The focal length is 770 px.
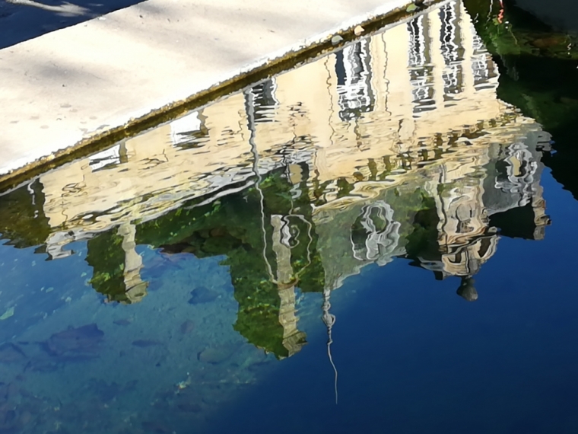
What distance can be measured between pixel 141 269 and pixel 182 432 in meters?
1.30

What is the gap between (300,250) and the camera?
4652 mm

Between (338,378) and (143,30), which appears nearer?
(338,378)

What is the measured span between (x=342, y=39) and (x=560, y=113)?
2.27 meters

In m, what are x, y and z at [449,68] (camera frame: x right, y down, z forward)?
(1.41, -1.31, 6.72)

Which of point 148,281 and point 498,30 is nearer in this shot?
point 148,281

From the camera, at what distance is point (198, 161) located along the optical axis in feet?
17.7

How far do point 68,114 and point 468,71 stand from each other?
3.41 m

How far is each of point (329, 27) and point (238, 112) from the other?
1667 millimetres

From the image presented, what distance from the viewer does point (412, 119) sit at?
5895 millimetres

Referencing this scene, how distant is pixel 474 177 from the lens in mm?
5133

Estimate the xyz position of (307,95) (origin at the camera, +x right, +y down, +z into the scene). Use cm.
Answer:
(15, -99, 627)

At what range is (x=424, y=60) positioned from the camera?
6984 mm

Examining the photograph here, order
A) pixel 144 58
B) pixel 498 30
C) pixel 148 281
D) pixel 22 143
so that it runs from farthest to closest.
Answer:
pixel 498 30 > pixel 144 58 > pixel 22 143 > pixel 148 281

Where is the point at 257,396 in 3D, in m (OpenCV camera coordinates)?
(-0.15, 0.86, 3.67)

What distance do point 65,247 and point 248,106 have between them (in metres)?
2.02

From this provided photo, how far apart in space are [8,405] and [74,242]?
1256mm

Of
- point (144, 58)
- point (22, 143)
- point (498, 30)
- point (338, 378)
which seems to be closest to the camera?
point (338, 378)

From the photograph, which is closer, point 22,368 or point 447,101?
point 22,368

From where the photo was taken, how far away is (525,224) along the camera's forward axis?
468 cm

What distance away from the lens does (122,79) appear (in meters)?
6.06

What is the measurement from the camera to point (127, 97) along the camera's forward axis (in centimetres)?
587

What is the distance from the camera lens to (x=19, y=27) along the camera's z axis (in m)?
7.18
